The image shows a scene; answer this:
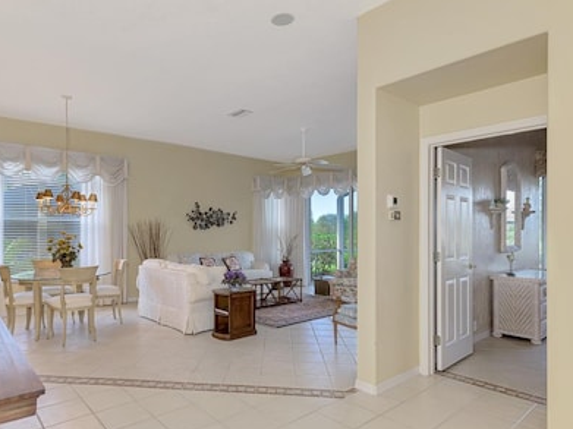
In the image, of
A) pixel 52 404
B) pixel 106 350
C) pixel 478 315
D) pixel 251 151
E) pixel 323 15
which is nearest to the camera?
pixel 52 404

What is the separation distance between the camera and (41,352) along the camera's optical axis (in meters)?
3.82

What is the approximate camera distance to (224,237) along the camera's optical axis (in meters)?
8.29

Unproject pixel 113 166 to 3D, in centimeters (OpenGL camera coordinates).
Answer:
(-291, 81, -637)

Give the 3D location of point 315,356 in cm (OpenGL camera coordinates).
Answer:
(27, -144, -406)

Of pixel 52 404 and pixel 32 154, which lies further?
pixel 32 154

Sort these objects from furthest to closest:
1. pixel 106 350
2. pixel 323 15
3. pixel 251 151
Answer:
pixel 251 151, pixel 106 350, pixel 323 15

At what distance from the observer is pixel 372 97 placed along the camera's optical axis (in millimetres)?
3230

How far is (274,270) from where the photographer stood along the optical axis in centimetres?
905

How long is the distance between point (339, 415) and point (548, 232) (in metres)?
1.72

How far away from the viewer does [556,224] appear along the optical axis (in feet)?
8.02

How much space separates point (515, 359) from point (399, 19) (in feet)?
10.8

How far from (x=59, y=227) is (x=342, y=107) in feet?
15.1

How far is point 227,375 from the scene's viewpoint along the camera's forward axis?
3425mm

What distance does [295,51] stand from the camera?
3.80 metres

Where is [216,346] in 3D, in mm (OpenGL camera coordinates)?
(-791, -1454, -4278)

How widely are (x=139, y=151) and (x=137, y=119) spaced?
1.31 metres

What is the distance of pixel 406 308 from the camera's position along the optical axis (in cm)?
353

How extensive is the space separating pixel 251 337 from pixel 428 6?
3637mm

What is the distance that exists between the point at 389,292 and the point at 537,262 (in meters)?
3.81

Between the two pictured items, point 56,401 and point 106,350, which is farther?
point 106,350

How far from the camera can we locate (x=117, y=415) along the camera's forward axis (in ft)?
8.51

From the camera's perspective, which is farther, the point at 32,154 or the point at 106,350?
the point at 32,154
